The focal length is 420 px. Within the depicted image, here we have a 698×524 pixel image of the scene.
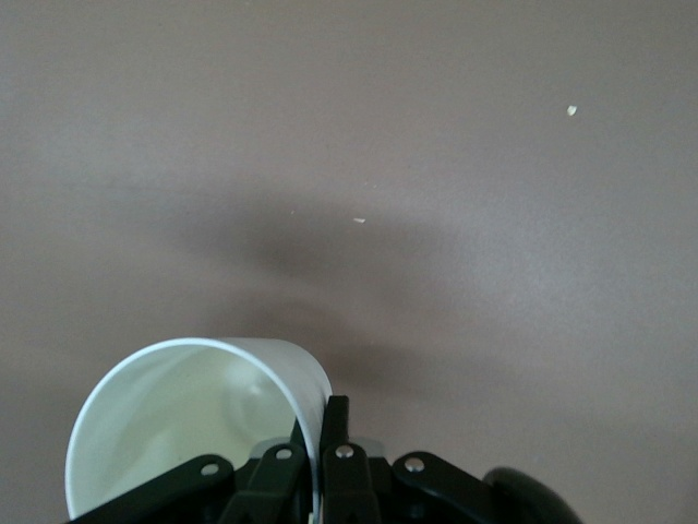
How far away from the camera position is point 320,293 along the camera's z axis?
0.792 ft

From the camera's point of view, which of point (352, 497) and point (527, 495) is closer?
point (352, 497)

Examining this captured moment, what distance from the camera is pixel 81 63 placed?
258 millimetres

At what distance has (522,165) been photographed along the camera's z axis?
0.23 meters

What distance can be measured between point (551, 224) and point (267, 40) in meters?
0.19

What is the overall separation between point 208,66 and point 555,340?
0.822 ft

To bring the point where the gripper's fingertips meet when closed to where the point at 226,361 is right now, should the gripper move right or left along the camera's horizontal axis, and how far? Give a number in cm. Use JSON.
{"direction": "left", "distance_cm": 4.9}

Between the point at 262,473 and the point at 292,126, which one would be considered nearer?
the point at 262,473

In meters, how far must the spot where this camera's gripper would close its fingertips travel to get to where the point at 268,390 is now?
0.05

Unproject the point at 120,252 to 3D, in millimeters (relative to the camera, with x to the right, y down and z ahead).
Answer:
(-142, -7, 258)

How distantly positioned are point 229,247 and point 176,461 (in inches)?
4.72

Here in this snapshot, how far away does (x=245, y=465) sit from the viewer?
0.391ft

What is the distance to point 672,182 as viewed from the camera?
0.707 ft

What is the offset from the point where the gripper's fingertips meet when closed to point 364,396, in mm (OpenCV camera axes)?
(18, 16, 76)

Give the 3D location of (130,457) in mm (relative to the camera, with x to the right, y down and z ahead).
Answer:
(-79, 70, 150)

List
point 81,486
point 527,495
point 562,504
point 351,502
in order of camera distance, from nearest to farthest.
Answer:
1. point 351,502
2. point 81,486
3. point 527,495
4. point 562,504

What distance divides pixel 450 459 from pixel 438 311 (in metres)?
0.08

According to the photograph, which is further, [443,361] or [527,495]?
[443,361]

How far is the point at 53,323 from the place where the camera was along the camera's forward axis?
0.869 ft

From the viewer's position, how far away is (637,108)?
0.712ft

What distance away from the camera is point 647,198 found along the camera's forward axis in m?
0.22

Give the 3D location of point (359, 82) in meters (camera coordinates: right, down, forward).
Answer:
(0.004, -0.102, 0.236)

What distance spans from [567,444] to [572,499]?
30 millimetres

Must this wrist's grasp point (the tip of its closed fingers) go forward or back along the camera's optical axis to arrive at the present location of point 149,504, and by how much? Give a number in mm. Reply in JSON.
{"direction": "back", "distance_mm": 69}

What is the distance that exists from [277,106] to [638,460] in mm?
276

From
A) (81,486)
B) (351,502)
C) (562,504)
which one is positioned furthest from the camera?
(562,504)

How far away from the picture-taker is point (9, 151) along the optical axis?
26.6cm
